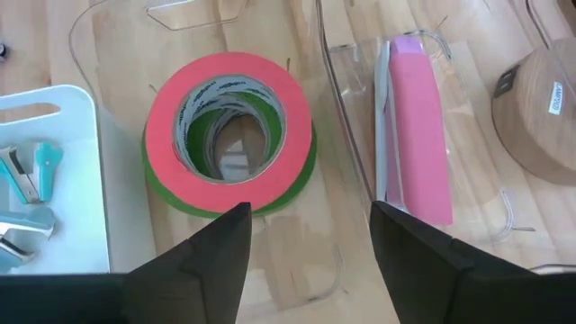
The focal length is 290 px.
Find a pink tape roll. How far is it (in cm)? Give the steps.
Location: (212, 196)
Opposite edges: (146, 138), (310, 125)
Span in the image = √((310 - 146)² + (138 - 125)²) = 165 px
True span ≈ 11.6 cm
Depth = focal length · true span / span in the image = 290 · 11.6 / 165 = 20.4 cm
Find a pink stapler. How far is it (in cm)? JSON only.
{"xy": [412, 187], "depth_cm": 21.0}
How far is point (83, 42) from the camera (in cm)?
30.7
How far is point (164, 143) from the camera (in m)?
0.205
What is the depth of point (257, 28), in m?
0.314
